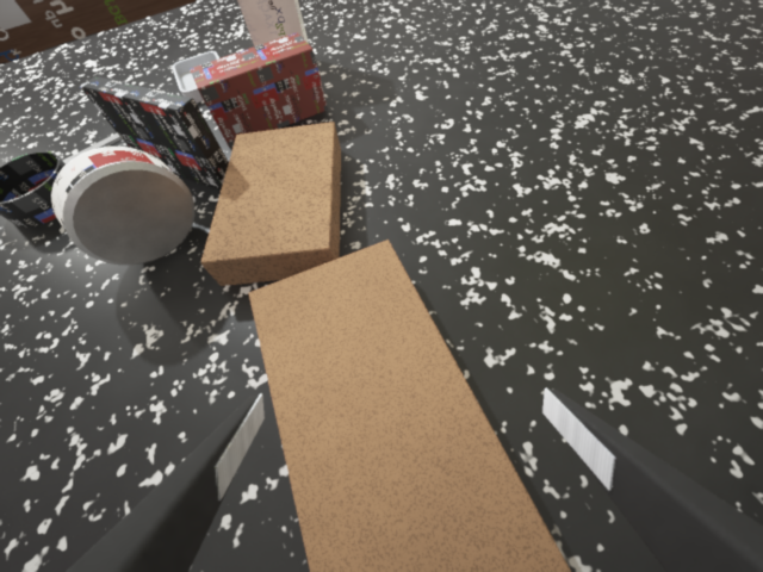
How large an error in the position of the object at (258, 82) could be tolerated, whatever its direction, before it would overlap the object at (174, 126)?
36 millimeters
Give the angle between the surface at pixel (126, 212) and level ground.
90°
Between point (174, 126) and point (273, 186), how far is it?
94 millimeters
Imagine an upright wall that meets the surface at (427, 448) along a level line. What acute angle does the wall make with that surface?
90°
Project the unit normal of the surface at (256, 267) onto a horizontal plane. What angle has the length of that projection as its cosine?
0°
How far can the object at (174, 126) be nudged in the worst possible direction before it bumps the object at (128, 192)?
27 millimeters
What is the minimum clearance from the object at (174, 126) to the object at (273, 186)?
7 millimeters
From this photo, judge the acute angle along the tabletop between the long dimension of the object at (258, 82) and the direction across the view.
27°
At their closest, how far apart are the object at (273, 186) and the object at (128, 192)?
22 millimeters
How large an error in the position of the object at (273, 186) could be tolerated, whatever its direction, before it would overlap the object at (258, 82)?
36 millimeters
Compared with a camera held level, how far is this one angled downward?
57°
